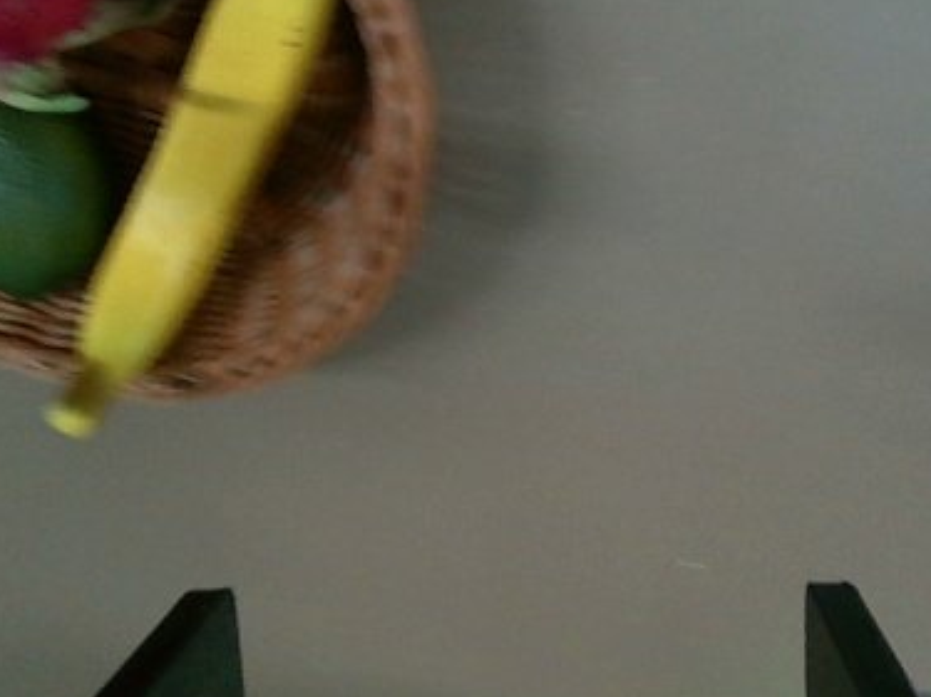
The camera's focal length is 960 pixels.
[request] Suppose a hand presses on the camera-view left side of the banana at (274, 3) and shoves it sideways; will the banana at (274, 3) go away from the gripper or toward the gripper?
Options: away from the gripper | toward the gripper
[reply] toward the gripper
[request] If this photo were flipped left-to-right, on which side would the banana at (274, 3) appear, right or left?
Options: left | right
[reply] right
